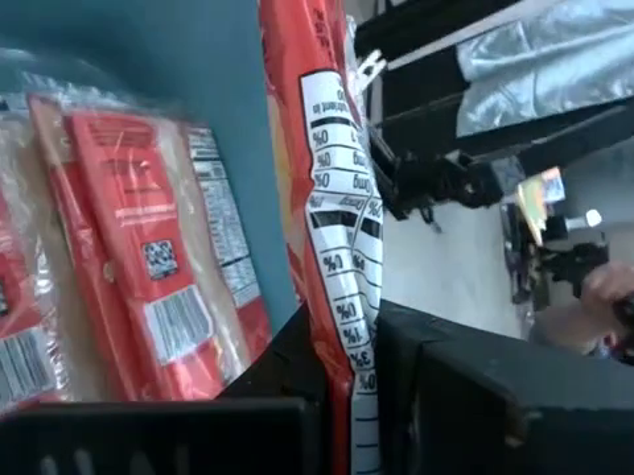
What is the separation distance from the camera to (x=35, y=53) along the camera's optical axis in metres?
0.24

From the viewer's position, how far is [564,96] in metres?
2.13

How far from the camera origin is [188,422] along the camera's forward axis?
3.6 centimetres

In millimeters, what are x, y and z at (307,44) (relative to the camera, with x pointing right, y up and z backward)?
(-2, 35, -78)

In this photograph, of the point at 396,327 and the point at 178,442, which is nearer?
the point at 178,442

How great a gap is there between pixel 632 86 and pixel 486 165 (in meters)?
2.08

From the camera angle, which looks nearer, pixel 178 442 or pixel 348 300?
pixel 178 442

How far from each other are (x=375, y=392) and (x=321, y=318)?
0.049ft

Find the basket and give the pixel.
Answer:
(201, 66)

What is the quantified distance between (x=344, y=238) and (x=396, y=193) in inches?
22.03

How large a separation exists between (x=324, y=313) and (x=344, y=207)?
0.02 meters

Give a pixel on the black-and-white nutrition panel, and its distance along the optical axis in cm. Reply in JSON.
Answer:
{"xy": [336, 283], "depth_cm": 7.1}

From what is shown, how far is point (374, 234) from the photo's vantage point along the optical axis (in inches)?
2.97

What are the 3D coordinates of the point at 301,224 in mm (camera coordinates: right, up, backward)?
(-3, 2, -74)

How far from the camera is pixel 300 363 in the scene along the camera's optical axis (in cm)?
6.8

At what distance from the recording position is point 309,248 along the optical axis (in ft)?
0.24

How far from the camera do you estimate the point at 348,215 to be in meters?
0.07

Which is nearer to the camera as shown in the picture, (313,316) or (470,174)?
(313,316)

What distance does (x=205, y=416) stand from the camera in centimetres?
3.6
